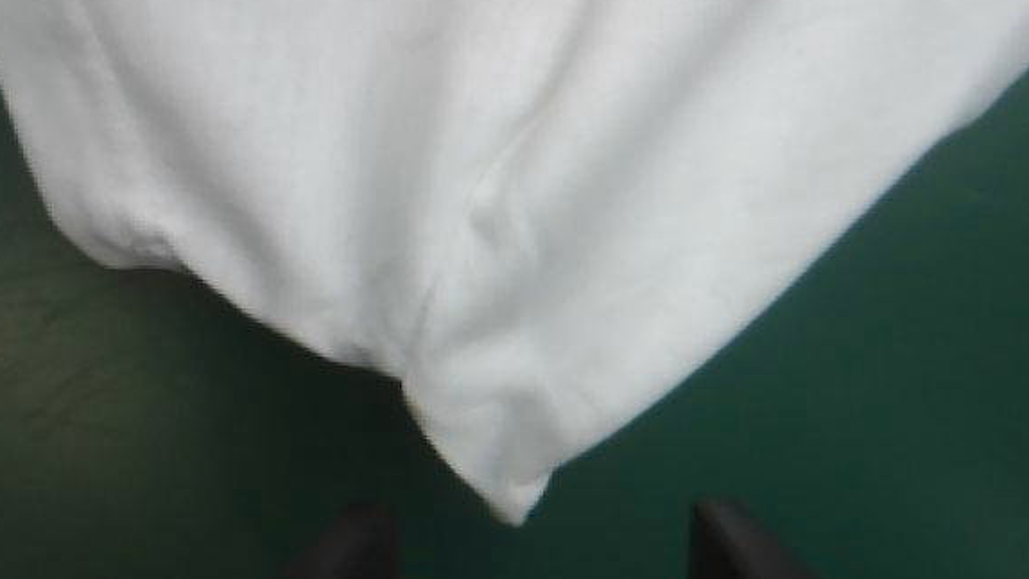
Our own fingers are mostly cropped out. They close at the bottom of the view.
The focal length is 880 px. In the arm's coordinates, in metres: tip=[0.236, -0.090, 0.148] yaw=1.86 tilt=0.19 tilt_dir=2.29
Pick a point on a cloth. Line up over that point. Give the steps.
Cloth: at (268, 155)
Going straight down, the gripper lands at: (500, 419)
Error right in the image ≈ -0.037 m
Error up in the image ≈ 0.052 m
Image right, in the arm's axes = (cos(yaw), sin(yaw)) = (cos(1.86), sin(1.86)) = (-0.285, 0.958)
Image up, in the arm's axes = (-sin(yaw), cos(yaw)) = (-0.958, -0.285)
Move = error right × image right + error up × image up = -0.037 × (-0.285, 0.958) + 0.052 × (-0.958, -0.285) = (-0.039, -0.050) m
Target = tip + move = (0.236, -0.090) + (-0.039, -0.050) = (0.197, -0.140) m
Distance to move = √((-0.039)² + (-0.050)²) = 0.063 m
Lined up before moving (within 0.02 m)? 0.063 ≥ 0.02, so no
